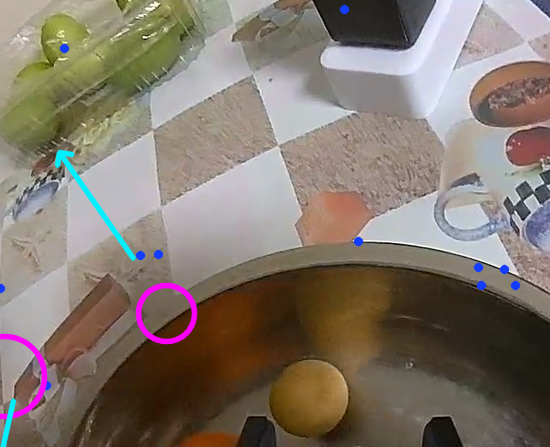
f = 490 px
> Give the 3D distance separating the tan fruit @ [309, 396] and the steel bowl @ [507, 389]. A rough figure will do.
63 millimeters
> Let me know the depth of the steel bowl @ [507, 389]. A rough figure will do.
132 millimeters
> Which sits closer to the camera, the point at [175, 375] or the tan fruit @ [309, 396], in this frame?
the tan fruit @ [309, 396]
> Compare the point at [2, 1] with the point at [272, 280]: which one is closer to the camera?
the point at [272, 280]
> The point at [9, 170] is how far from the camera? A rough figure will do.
347 millimeters
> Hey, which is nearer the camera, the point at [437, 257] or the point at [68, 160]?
the point at [437, 257]
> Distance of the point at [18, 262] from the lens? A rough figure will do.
280 millimeters
